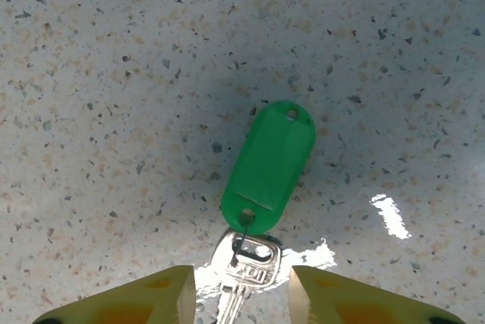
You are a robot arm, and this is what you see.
What depth does the camera see the green plastic tag at 274,155 at?
~11.8 cm.

Could you tell me how long the green plastic tag at 274,155 is in the real world?
~4.8 cm.

the green plastic tag at 274,155, width
~2.2 cm.

If I'm looking through this camera, how far away is the key at 254,271?
~12.7 cm.

